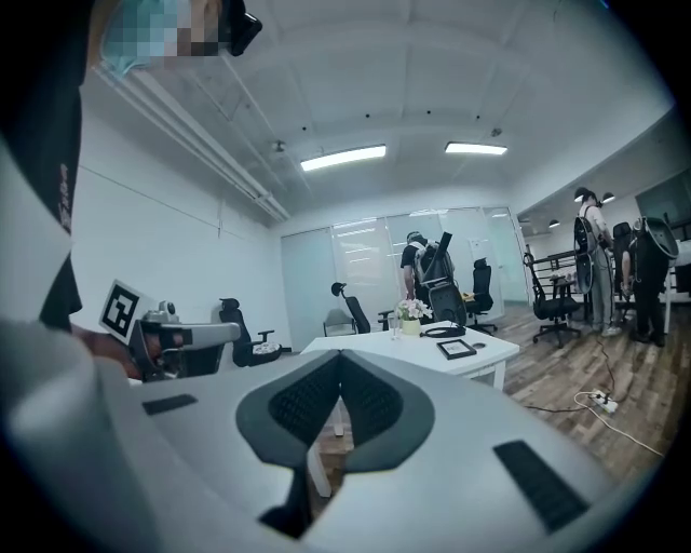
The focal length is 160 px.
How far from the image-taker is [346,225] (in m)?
3.107

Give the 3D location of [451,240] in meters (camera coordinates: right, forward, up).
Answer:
(2.067, 2.810, 0.623)

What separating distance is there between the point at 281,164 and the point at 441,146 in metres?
3.169

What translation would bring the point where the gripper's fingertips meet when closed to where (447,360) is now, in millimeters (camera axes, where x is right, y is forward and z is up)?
(368, 374, -258)

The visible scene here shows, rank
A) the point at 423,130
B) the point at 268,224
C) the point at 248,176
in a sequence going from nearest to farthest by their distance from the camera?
1. the point at 248,176
2. the point at 423,130
3. the point at 268,224

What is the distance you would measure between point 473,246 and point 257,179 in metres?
4.500

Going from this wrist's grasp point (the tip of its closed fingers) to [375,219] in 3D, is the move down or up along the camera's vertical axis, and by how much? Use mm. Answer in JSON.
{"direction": "up", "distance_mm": 1073}

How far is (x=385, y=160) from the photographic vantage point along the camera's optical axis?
2.933 metres

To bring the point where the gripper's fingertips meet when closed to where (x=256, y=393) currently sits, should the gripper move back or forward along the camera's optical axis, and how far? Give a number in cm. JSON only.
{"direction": "back", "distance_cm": 5.3}

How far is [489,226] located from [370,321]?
3.208 m

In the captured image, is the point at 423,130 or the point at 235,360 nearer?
the point at 235,360

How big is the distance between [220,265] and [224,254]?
17.3cm

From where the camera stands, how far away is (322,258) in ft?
10.139

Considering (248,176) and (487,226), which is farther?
(487,226)

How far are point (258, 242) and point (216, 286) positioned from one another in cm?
124.6

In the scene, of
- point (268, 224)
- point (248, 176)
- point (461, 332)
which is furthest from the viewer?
point (268, 224)

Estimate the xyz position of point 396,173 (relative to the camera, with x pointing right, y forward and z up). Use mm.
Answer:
(1104, 3101, 2125)

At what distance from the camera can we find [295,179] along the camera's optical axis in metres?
3.184

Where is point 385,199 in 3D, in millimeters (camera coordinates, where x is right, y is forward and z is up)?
(820, 3077, 1475)

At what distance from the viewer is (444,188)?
9.675 feet

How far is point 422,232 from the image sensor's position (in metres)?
2.899

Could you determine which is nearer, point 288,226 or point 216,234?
point 216,234

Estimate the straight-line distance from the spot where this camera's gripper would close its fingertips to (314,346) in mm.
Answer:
882

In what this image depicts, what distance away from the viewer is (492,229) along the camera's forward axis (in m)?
2.716

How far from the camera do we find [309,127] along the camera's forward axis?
2.106 meters

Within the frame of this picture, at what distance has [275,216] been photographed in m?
3.042

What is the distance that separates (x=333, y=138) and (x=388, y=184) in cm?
141.4
